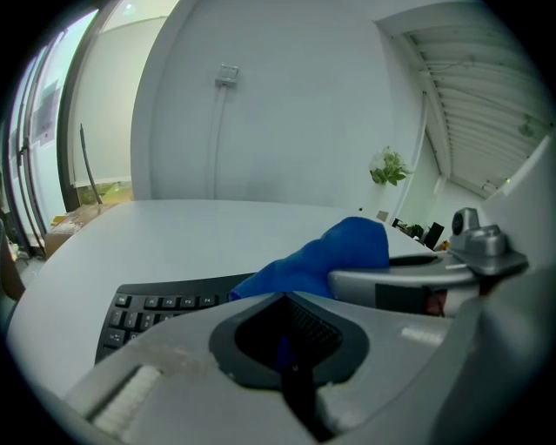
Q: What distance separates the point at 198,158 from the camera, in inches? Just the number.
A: 18.9
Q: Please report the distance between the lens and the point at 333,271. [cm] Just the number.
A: 11.5
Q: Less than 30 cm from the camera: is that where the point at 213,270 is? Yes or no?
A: yes
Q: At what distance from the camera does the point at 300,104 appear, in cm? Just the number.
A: 50.4
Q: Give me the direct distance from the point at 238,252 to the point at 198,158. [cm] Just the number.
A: 49.1
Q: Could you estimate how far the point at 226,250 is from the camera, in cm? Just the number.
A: 22.2
